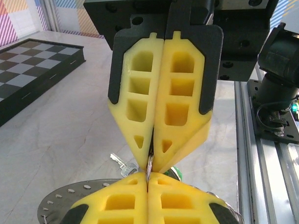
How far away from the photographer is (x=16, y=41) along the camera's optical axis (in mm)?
660

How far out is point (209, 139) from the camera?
32.4 cm

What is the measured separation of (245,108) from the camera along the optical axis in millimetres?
396

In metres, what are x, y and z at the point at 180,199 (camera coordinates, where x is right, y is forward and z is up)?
(0.012, 0.073, -0.033)

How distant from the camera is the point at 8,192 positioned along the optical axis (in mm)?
236

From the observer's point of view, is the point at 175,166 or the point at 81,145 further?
the point at 81,145

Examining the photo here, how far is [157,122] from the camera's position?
8.8 cm

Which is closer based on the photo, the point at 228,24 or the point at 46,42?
the point at 228,24

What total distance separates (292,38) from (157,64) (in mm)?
311

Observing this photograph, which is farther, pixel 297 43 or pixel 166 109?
pixel 297 43

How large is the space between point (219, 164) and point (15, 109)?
362 mm

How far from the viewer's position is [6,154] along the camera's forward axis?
0.281m

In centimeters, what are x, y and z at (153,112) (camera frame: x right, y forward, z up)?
(0.2, 8.8, 0.0)

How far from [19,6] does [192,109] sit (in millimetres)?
825

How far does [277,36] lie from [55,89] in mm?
433

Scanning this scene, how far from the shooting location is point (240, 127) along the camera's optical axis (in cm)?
35.4

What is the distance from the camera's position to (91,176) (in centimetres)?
26.0
